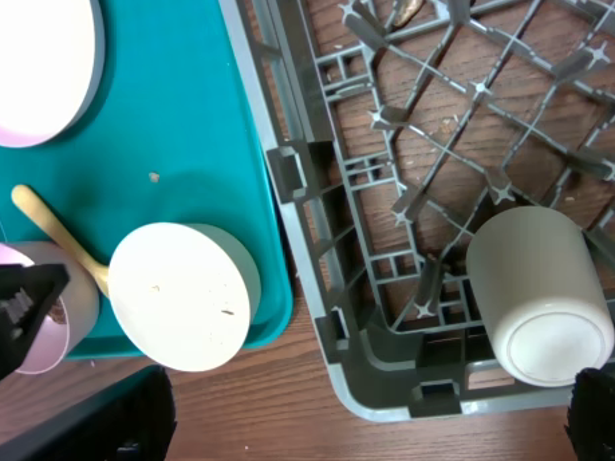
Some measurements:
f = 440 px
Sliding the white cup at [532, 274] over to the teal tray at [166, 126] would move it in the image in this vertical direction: up.
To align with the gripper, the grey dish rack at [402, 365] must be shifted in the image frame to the left.
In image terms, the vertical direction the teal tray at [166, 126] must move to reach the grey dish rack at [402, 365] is down.
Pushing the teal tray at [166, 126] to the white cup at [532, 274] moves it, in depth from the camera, closer
